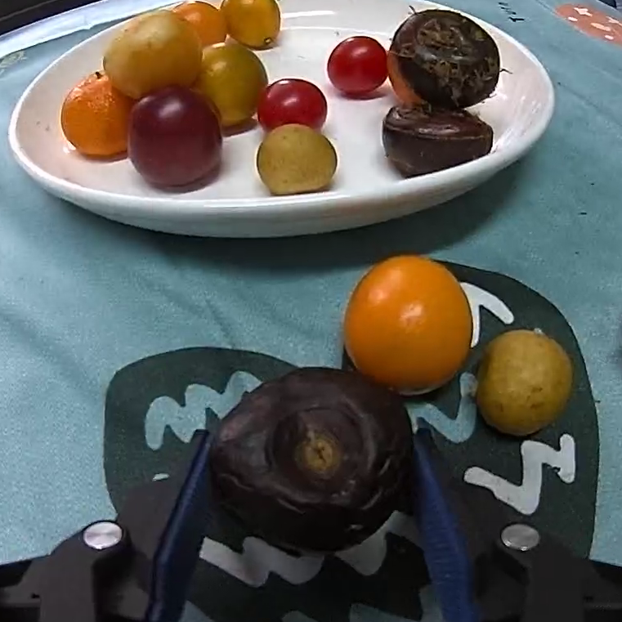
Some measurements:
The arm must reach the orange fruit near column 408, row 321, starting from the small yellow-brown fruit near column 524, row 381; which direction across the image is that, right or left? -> left
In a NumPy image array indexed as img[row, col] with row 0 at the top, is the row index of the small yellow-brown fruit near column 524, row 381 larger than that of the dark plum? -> yes
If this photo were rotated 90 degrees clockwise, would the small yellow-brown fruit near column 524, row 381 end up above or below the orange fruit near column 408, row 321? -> below
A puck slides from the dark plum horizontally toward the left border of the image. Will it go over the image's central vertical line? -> no
